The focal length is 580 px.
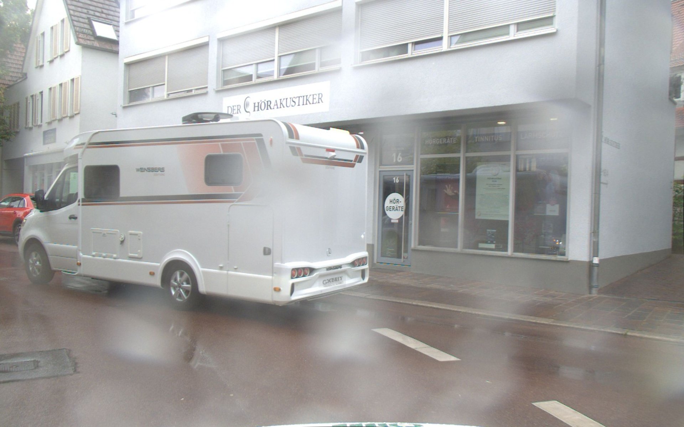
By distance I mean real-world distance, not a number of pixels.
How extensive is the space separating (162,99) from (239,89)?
3959mm

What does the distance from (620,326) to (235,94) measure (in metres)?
11.4

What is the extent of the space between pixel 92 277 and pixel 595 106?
948 cm

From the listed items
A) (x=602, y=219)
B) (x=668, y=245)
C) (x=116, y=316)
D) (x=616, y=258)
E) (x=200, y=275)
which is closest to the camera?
(x=200, y=275)

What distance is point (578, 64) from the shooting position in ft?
33.1

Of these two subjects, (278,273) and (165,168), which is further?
(165,168)

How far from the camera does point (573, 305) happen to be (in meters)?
9.58

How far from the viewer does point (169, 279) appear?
28.1 ft

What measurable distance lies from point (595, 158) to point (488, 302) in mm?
3555

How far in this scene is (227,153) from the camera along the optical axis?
311 inches

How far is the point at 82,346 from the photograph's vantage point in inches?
380

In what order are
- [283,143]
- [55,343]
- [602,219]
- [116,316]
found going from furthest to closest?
[602,219] → [55,343] → [116,316] → [283,143]

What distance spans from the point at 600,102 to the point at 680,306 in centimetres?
382

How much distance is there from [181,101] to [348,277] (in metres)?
11.4

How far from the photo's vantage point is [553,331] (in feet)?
25.4

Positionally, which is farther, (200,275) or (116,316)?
(116,316)

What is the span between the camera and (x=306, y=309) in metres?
7.34

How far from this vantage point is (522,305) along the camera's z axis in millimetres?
9626

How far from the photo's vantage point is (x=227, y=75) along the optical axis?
54.6 ft

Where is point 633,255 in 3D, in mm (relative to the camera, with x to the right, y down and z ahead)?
(6697, 1012, 13485)

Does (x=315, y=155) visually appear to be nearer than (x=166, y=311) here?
Yes

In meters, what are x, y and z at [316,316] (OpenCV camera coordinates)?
(-0.44, 1.42, 8.08)

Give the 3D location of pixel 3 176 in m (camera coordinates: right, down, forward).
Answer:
(-18.96, -1.76, 31.64)
